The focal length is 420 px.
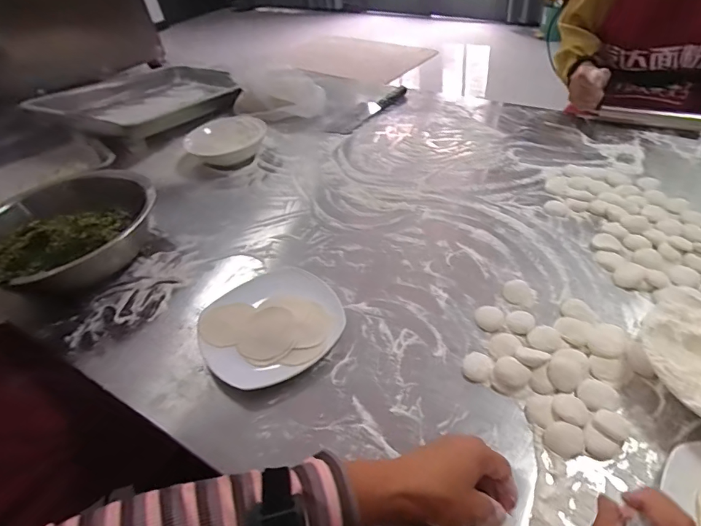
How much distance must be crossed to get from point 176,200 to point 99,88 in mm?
567

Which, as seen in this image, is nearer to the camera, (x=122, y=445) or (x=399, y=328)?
(x=399, y=328)

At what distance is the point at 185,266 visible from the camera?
712 mm

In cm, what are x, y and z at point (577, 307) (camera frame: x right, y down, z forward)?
(29.4, 5.8, 51.0)

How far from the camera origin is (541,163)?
78.0 centimetres

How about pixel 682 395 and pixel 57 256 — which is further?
pixel 57 256

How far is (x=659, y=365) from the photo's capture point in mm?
397

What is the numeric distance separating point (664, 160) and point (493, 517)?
0.751 meters

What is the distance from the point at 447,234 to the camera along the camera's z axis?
2.201 feet

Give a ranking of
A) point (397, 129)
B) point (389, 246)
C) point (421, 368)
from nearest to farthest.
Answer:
point (421, 368), point (389, 246), point (397, 129)

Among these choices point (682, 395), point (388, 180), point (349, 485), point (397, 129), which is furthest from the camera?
point (397, 129)

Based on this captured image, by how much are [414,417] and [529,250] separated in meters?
0.325

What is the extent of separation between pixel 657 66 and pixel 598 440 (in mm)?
890

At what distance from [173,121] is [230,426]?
31.96 inches

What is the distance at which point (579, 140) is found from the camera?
83.0 centimetres

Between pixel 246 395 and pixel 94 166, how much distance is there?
0.667m

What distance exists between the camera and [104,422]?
64.9 cm

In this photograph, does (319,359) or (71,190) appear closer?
(319,359)

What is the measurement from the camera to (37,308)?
2.508 feet

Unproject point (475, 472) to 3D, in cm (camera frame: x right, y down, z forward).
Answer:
(10.4, 17.3, 33.3)

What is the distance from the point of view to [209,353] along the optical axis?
1.826ft

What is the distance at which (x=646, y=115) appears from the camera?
2.814 ft

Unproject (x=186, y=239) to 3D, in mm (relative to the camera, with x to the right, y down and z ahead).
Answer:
(-284, -42, 761)
